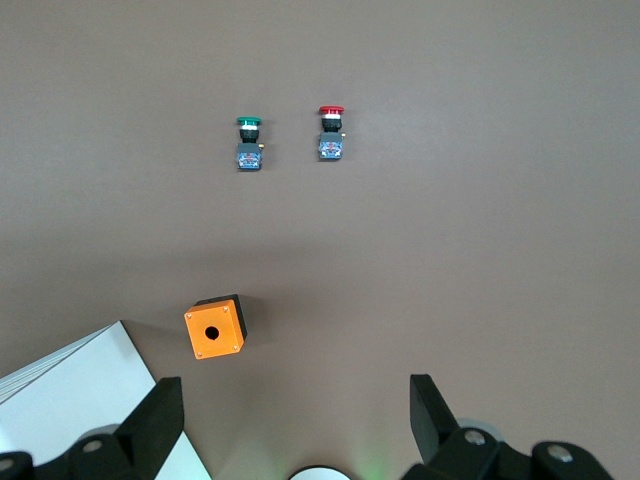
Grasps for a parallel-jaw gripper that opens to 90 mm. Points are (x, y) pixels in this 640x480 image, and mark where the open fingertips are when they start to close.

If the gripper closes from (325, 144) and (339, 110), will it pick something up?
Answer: No

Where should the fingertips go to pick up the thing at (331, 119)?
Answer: [[314, 133], [349, 134]]

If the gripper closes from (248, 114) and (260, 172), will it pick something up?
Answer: Yes

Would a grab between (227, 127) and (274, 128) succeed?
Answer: Yes

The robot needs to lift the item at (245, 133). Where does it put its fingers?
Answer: [[251, 114], [254, 173]]

